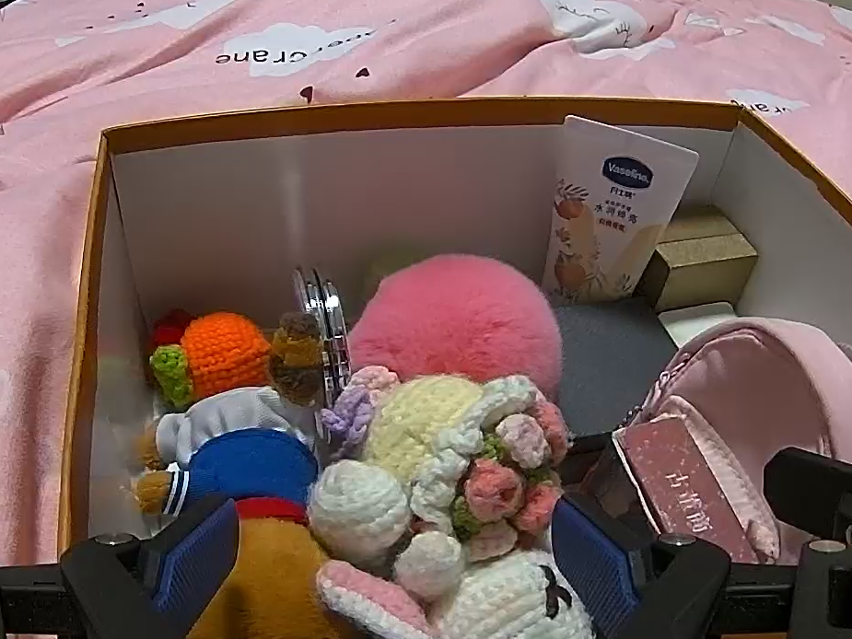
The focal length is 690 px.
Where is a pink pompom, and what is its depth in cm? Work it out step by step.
Pixel: (454, 314)
Endpoints: (365, 310), (559, 329)
Apparent span = √((559 − 365)² + (329 − 310)²) = 195 px
Actual span ≈ 7.2 cm
Depth = focal length × actual span ÷ apparent span = 690 × 7.2 ÷ 195 = 25.5 cm
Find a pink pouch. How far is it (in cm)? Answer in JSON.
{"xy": [752, 389], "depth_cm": 18.3}
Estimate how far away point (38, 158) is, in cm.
36.1
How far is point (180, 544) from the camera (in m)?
0.110
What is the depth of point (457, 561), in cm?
18.4
